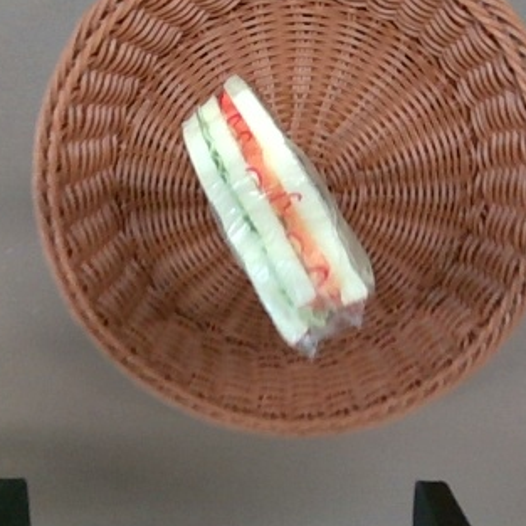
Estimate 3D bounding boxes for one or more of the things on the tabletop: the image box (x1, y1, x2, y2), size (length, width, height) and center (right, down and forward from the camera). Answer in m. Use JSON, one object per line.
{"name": "clear plastic package", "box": [183, 76, 375, 356], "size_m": [0.119, 0.054, 0.129], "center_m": [0.005, -0.035, 0.348]}

